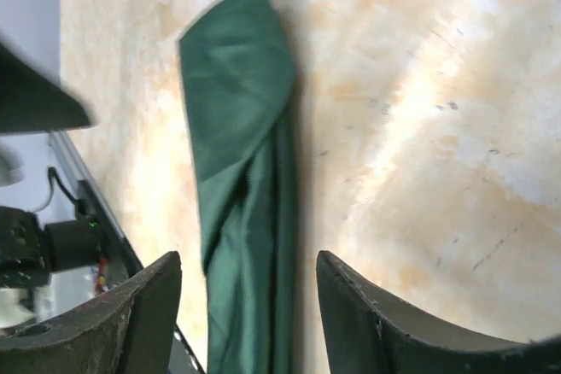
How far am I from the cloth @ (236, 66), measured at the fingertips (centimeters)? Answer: 10.5 cm.
